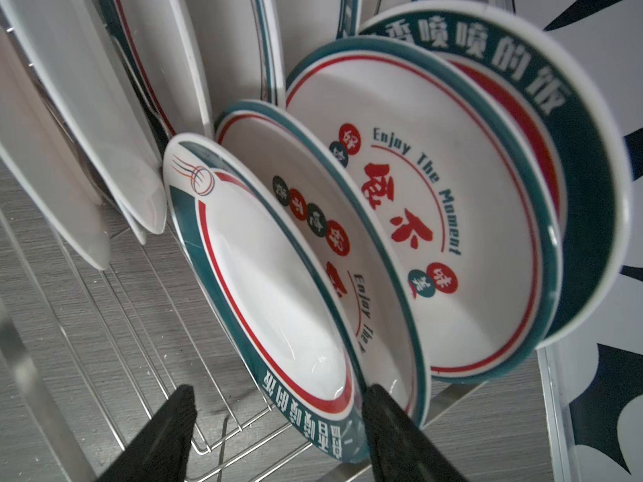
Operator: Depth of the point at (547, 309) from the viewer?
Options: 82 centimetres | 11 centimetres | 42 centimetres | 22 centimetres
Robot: 11 centimetres
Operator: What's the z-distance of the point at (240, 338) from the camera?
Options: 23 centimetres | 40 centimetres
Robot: 23 centimetres
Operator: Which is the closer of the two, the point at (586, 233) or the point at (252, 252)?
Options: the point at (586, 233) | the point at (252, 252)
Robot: the point at (586, 233)
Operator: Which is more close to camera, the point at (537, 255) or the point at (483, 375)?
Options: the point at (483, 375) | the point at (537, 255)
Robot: the point at (537, 255)
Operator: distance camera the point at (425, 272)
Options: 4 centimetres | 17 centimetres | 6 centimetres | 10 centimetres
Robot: 17 centimetres
